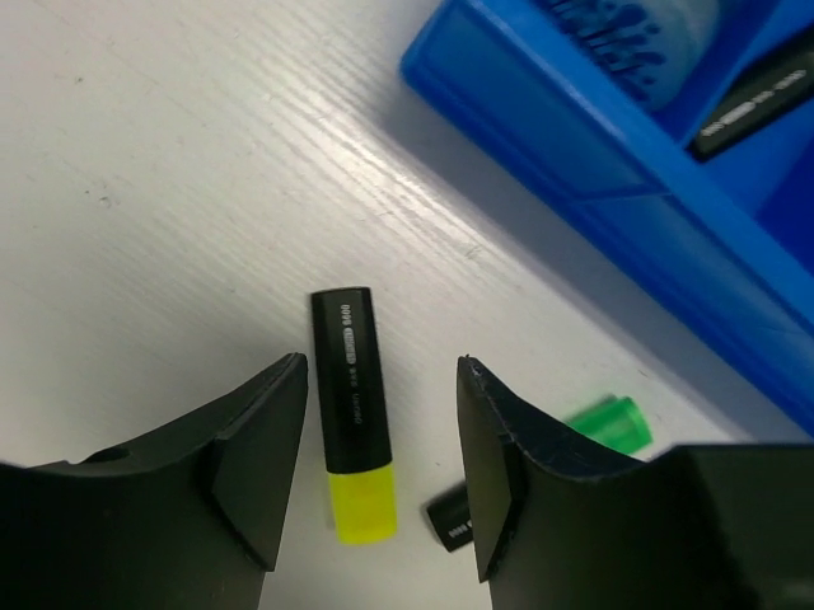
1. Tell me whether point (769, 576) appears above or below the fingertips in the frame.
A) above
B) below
B) below
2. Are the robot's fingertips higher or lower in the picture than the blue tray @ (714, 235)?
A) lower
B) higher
A) lower
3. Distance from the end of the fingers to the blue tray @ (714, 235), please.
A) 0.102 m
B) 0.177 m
A) 0.102 m
